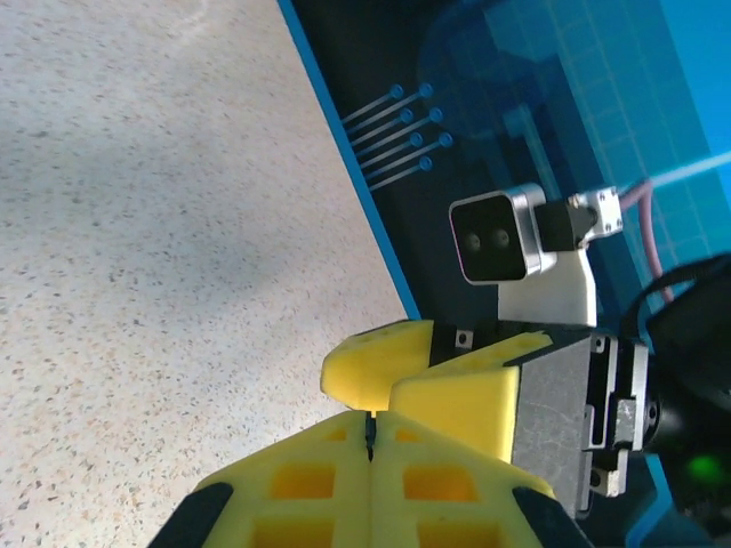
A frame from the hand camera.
Distance of the key at (369, 435) relative to the surface at (157, 288)?
27.2 centimetres.
What is the depth value of the key at (369, 435)?
7.8 centimetres.
Out of the surface at (144, 83) and the surface at (524, 37), which one is the farther away?
The surface at (524, 37).
What is the distance between the camera and the surface at (661, 330)?
21.1 centimetres.
